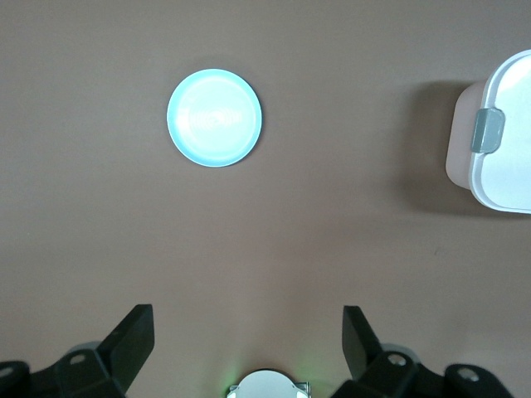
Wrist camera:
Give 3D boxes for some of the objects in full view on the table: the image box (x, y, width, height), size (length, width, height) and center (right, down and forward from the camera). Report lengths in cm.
light blue round lid: [167, 69, 95, 98], [17.8, 17.8, 1.7], [-9.9, -15.7, 63.4] cm

